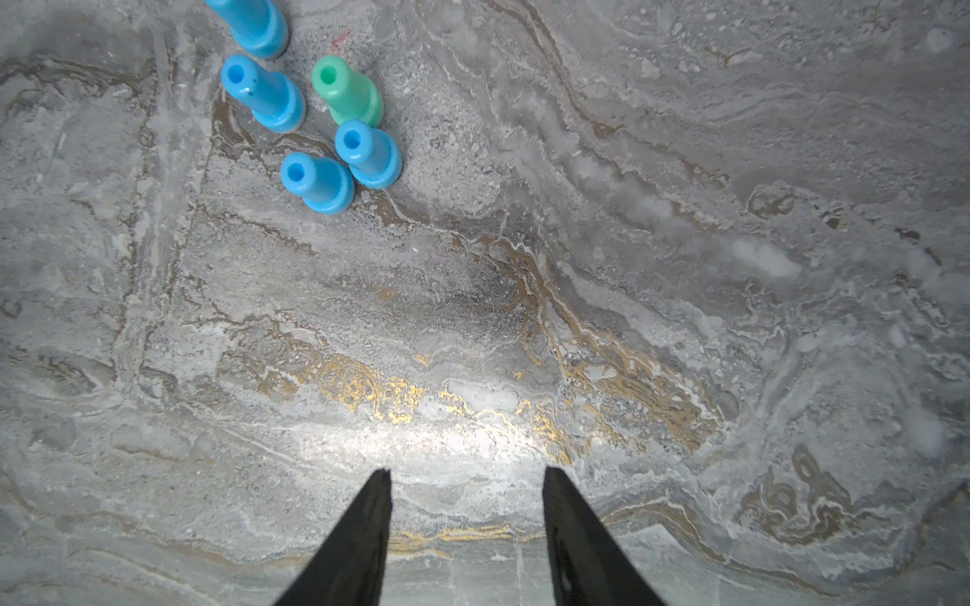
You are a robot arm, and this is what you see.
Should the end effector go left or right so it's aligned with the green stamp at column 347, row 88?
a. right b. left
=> b
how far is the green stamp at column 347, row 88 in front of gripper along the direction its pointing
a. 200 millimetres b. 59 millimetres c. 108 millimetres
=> c
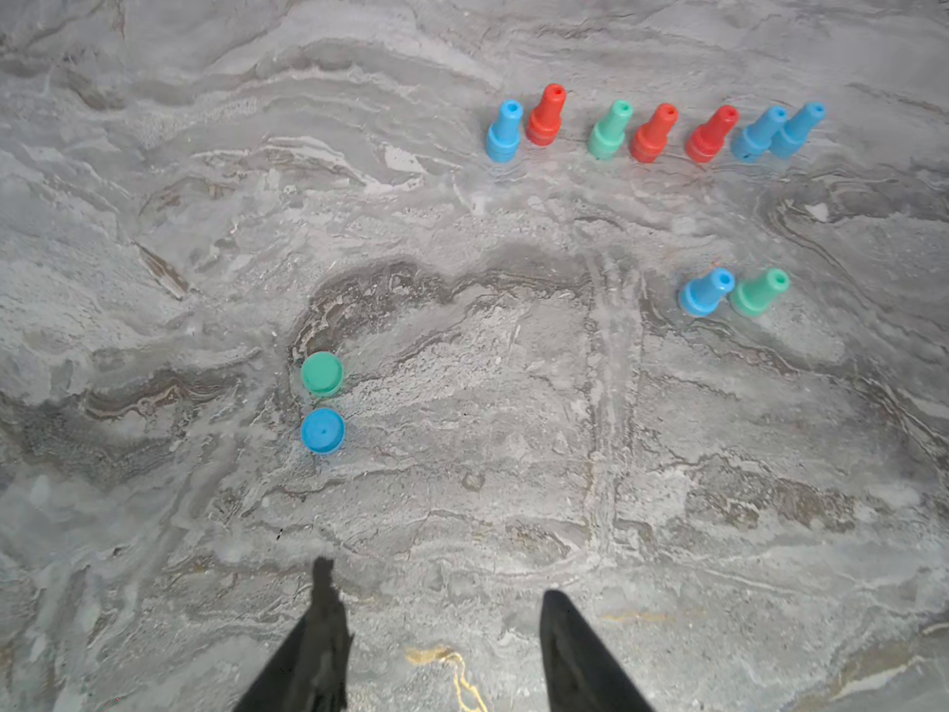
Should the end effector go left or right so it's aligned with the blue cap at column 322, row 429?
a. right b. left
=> b
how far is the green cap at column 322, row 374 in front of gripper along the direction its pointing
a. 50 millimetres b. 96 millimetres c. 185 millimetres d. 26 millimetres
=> c
